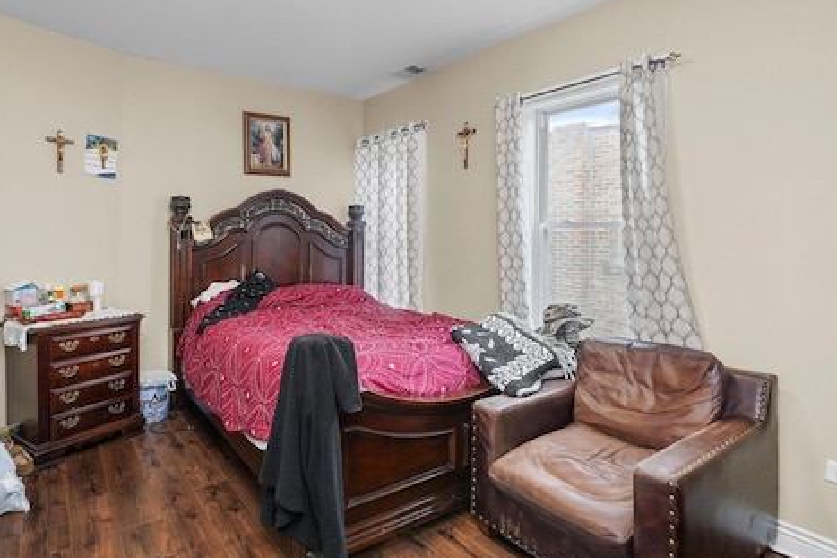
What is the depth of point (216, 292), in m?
3.859
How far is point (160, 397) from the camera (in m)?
3.488
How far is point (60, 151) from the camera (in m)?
3.332
